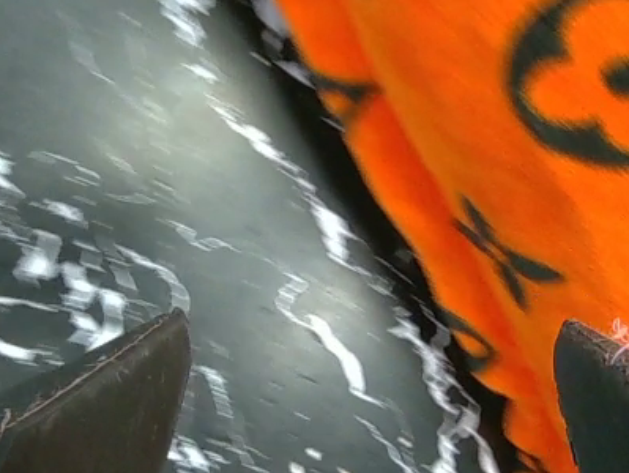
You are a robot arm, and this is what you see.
[INFO] camera depth of point (289, 123): 0.309 m.
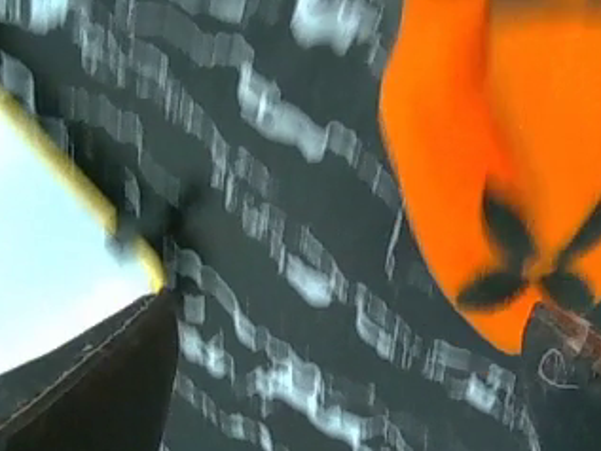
[INFO] camera depth of point (8, 412): 0.090 m.
